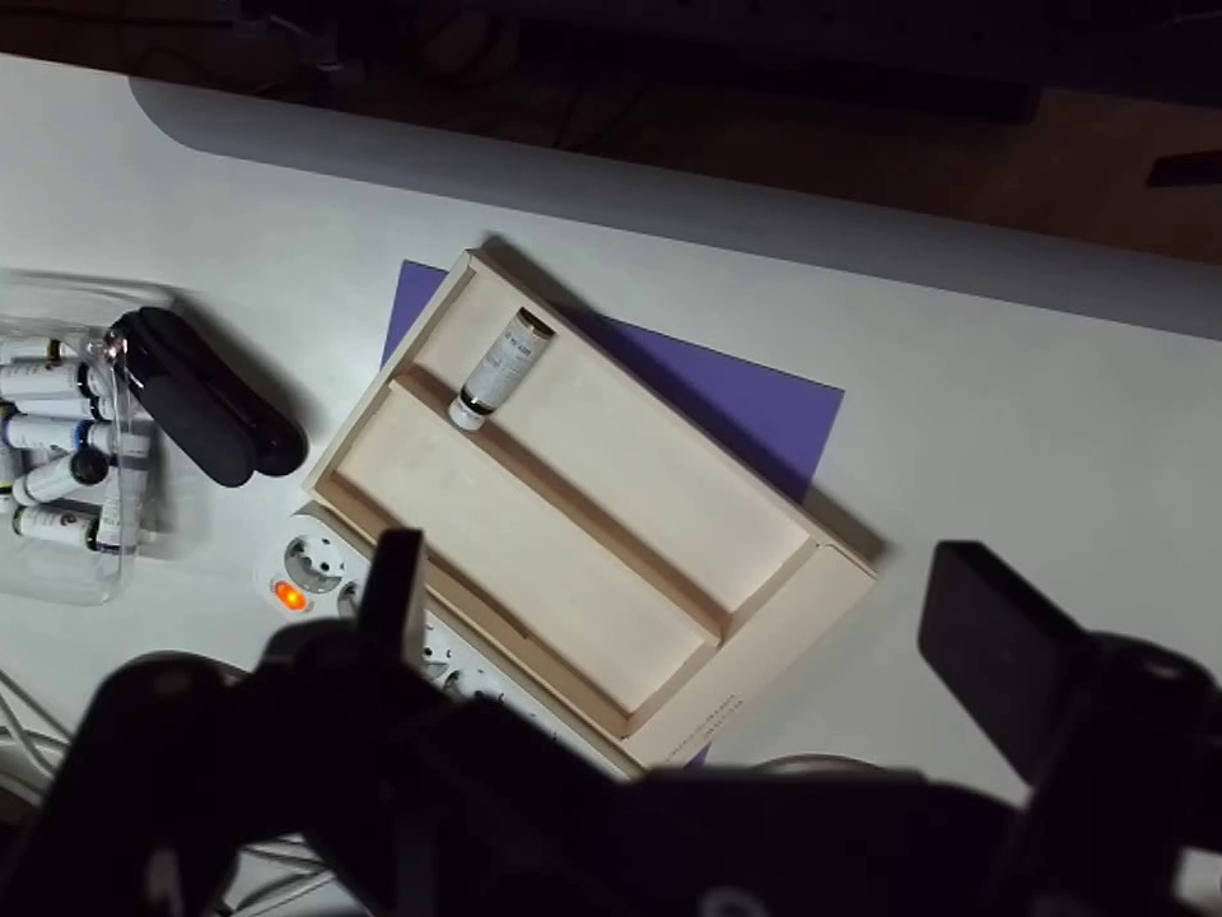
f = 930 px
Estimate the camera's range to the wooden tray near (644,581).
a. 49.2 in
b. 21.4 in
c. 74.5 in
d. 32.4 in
b. 21.4 in
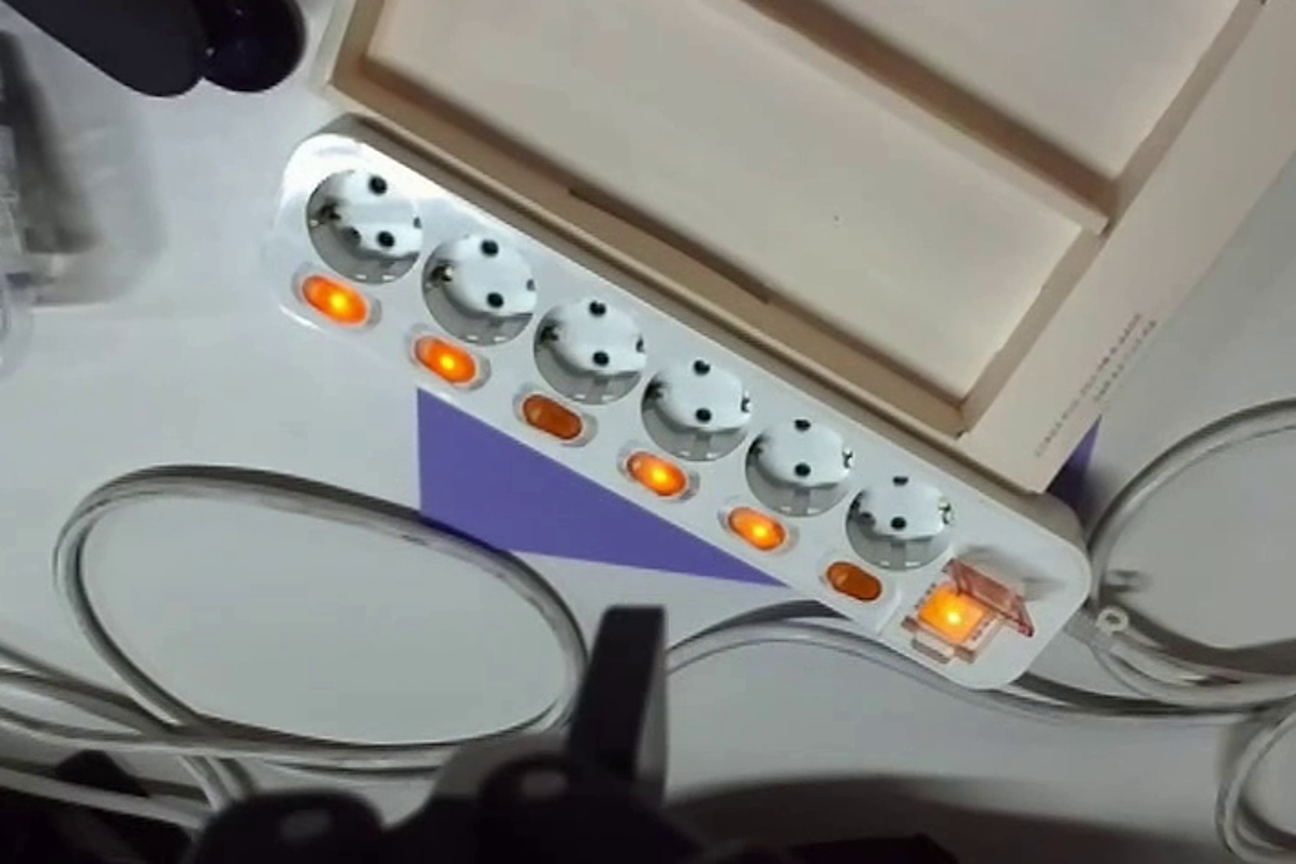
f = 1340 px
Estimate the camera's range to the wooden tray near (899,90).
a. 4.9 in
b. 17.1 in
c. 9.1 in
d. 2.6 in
b. 17.1 in
